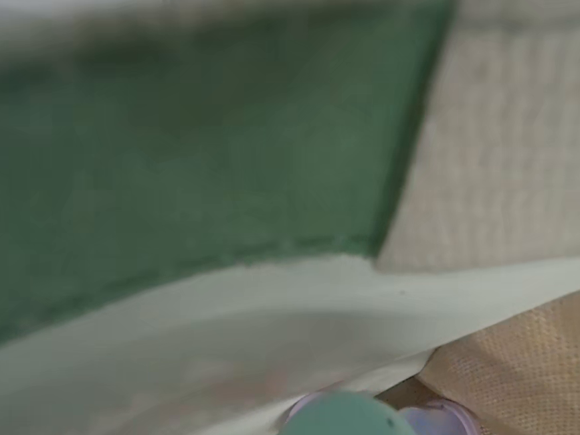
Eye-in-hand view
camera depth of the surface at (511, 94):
46mm
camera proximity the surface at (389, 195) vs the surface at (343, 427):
The surface at (389, 195)
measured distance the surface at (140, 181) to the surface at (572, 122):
47mm
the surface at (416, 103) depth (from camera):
46mm
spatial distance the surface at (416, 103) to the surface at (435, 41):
6mm
